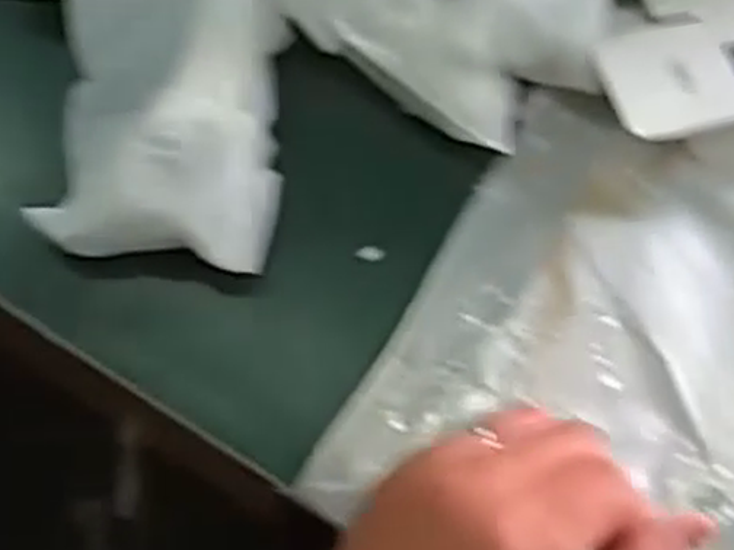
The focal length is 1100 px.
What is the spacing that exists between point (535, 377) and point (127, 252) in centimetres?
16.8

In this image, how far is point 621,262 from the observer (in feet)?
1.48

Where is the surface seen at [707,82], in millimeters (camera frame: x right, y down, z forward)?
(139, -79, 445)

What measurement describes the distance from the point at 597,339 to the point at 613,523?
0.379 feet

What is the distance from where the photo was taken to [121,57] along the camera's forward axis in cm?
46.7

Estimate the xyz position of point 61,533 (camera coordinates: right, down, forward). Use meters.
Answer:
(-0.301, 0.253, 1.114)

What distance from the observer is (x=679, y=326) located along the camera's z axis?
17.54 inches

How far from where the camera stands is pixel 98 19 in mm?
463

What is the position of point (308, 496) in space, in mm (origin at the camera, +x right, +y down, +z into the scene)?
(-22, 83, 426)

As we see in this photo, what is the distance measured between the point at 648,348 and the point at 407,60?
152 millimetres

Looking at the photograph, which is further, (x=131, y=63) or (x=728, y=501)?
(x=131, y=63)

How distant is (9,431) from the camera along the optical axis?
3.754 ft

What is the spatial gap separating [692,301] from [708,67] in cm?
9.6

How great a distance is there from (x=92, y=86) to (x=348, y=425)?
0.587 feet

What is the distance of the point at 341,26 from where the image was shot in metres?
0.45

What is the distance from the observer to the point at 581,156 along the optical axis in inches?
18.35

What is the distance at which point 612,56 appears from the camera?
45.6 centimetres

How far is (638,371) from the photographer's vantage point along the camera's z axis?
1.441 ft

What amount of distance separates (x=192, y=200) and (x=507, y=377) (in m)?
0.14
